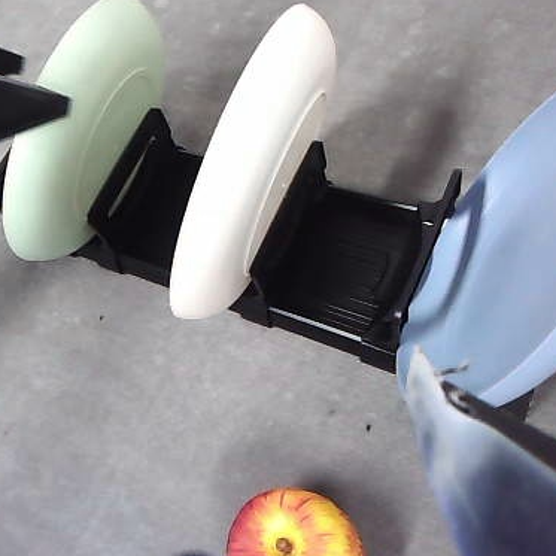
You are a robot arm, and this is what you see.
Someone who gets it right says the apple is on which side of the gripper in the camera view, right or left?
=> Right
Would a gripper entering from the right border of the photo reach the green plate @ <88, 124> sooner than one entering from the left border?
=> No
